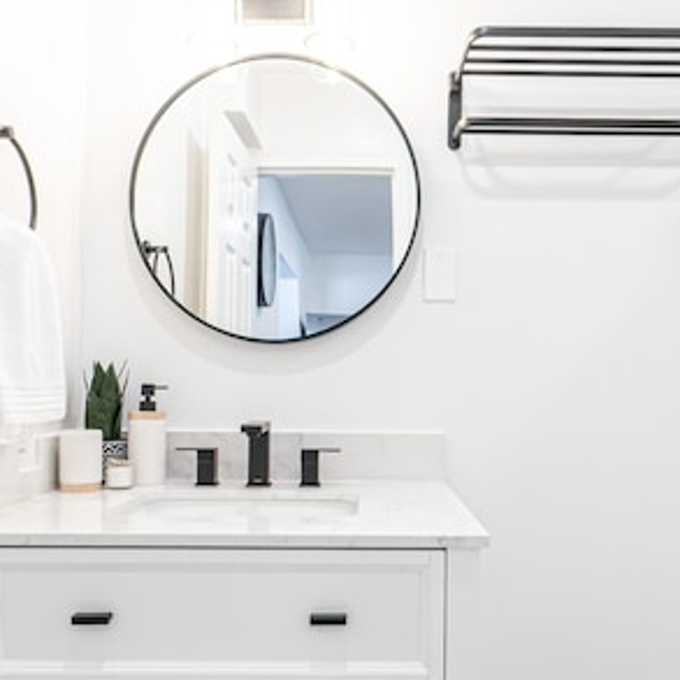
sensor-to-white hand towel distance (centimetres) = 180
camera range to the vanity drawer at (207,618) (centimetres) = 171
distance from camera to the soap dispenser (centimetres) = 225
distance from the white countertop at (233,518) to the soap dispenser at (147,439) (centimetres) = 40
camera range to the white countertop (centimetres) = 196
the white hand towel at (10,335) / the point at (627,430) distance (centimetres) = 124
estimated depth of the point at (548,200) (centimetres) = 238
